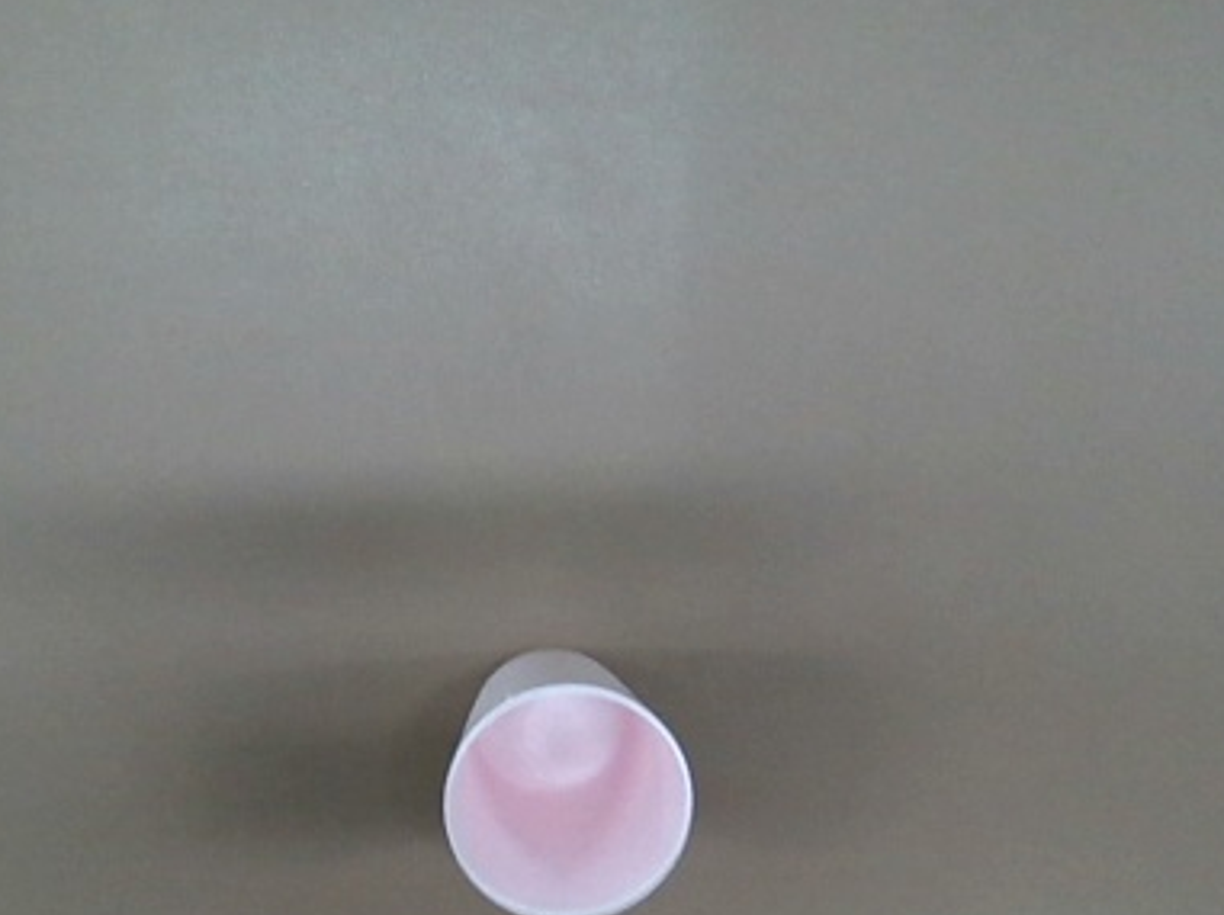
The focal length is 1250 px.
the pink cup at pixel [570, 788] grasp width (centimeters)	8
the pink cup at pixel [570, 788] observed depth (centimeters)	46
